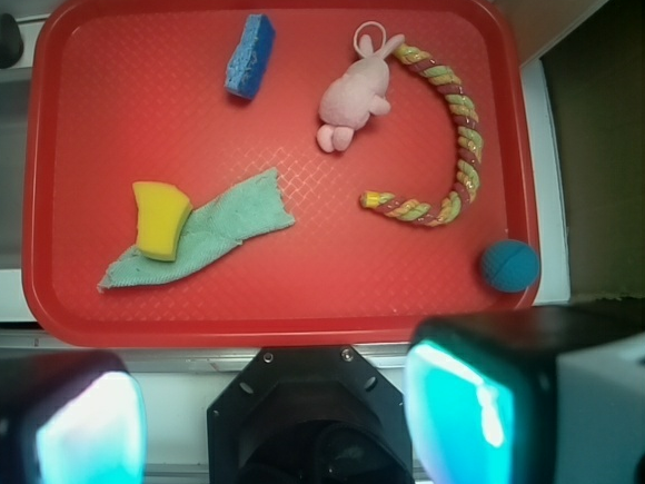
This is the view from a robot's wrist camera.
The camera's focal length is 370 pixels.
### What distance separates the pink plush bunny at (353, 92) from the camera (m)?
0.264 meters

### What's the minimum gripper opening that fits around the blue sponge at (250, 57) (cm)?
2.8 centimeters

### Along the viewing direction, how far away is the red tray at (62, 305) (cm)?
28.1 centimeters

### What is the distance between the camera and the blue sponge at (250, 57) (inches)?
11.1 inches

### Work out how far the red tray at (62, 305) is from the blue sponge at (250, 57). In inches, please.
9.6 inches

